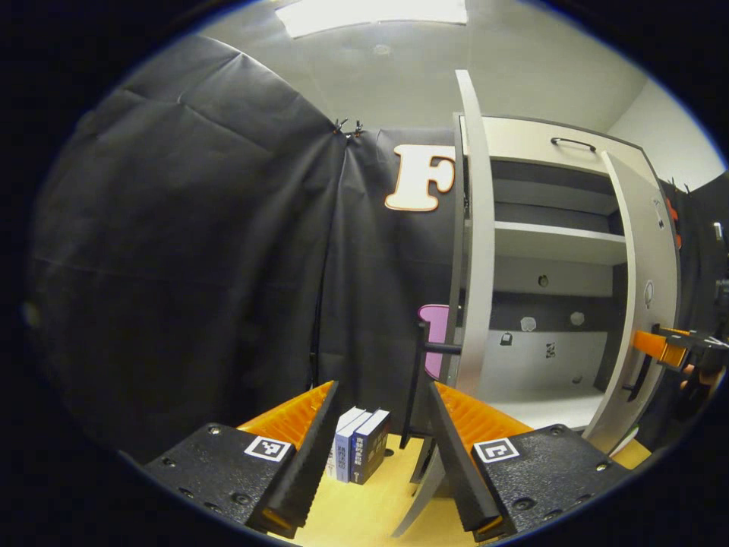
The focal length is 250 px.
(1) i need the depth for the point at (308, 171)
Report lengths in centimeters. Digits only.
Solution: 64.2
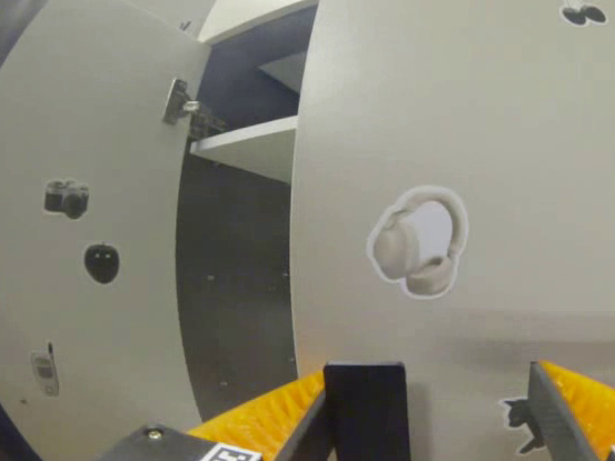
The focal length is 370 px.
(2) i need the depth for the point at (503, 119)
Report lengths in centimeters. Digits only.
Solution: 16.8
